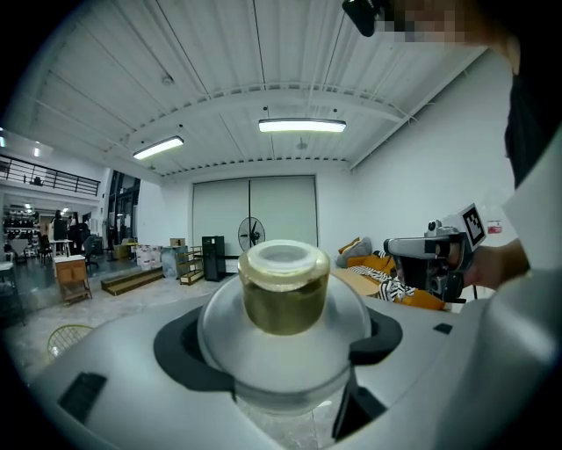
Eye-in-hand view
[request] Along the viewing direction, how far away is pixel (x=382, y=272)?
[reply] about 184.0 centimeters
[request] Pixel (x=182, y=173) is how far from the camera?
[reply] about 328.4 centimeters
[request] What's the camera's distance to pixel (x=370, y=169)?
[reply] about 258.7 centimeters
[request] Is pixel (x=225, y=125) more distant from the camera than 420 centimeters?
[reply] no
